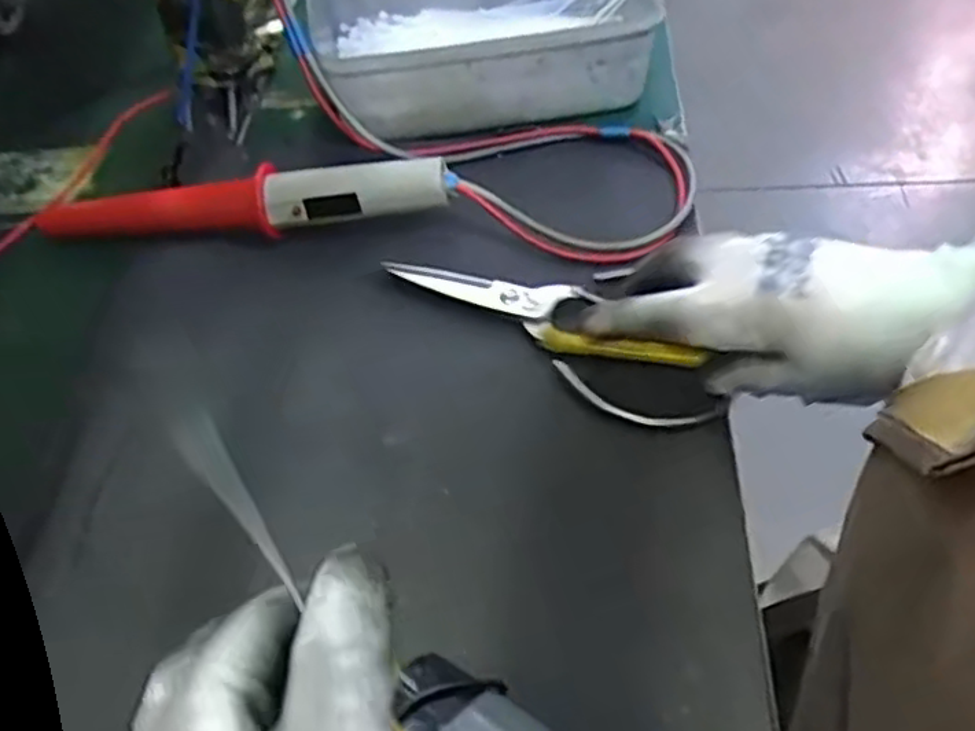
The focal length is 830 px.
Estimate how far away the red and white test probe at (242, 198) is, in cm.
49.4
